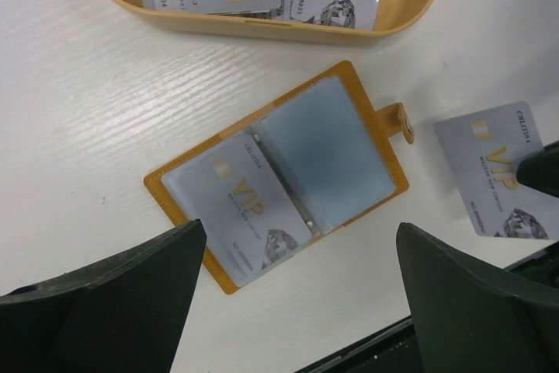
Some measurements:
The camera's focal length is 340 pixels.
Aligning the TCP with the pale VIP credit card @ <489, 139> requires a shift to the right.
